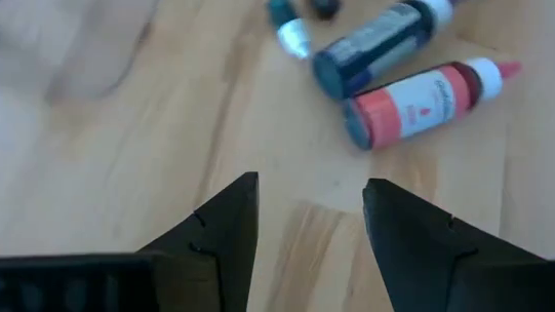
Right now, the dark bottle located at x=380, y=45 is 12 cm from the gripper tips.
Relative to my fingers, the red bottle located at x=421, y=105 is on my right.
The red bottle located at x=421, y=105 lies at roughly 19 cm from the camera.
